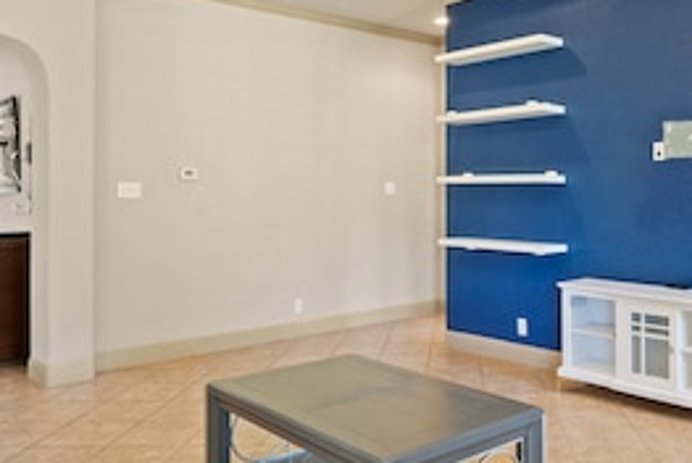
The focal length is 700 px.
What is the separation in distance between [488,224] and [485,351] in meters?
1.00

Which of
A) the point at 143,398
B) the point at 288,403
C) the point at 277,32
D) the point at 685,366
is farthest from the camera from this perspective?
the point at 277,32

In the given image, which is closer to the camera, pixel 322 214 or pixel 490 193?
pixel 490 193

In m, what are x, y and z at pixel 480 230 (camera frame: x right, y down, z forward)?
(1.13, -0.02, 5.57)

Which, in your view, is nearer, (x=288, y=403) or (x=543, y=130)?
(x=288, y=403)

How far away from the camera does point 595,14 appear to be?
4.49 meters

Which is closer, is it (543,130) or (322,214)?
(543,130)

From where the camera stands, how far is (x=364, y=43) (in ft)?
21.9

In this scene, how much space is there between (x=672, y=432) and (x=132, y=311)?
387cm

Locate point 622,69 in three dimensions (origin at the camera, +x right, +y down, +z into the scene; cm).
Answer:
(188, -109, 437)

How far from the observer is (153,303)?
5680mm

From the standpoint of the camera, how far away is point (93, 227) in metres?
5.33

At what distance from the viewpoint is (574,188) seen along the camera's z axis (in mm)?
4773

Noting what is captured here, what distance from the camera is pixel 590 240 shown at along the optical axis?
185 inches

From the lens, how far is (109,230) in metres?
5.49

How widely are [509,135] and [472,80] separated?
61 centimetres

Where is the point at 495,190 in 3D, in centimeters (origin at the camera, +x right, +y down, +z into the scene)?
(123, -34, 541)

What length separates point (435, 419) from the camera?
8.34ft

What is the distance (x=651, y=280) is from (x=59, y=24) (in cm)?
432

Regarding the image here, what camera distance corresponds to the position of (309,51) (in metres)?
6.31

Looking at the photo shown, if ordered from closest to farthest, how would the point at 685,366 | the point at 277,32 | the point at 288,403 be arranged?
the point at 288,403
the point at 685,366
the point at 277,32

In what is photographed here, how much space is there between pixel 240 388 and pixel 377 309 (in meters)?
3.94

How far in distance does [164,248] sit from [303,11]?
236 centimetres
